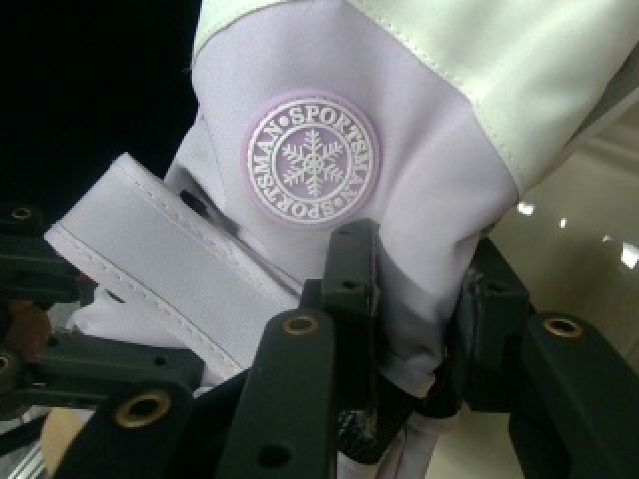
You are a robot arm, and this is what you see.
Input: Going to the glove after the round snowflake badge, would the gripper head left or right?
Output: right
Input: The arm must reach the round snowflake badge, starting from the glove; which direction across the image is that, left or right?
Output: left
